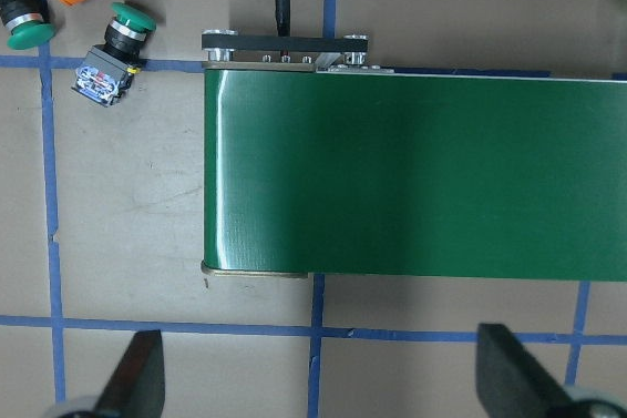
The along-axis distance from the fingertips to the green-capped buttons at (28, 24) works out to 0.25 metres.
In image space, the end effector points at the green-capped buttons at (28, 24) after moving up.
To grasp the green-capped buttons at (28, 24), the jaws have to slide left.
